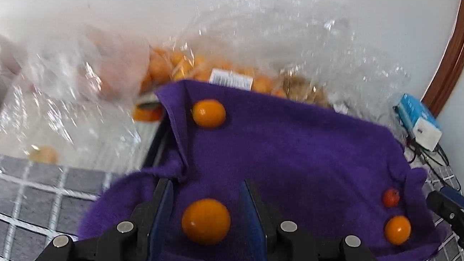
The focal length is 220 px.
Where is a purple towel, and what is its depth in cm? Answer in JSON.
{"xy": [318, 164], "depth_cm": 22.9}
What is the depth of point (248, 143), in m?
0.239
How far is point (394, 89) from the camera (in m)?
0.314
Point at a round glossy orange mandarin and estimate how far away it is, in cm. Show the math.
Pixel: (209, 114)
Edges: (192, 113), (225, 113)
Apparent span = 225 - 192 = 33 px
Actual span ≈ 3.6 cm
Depth = focal length · actual span / apparent span = 220 · 3.6 / 33 = 24.0 cm
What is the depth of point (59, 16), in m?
0.297
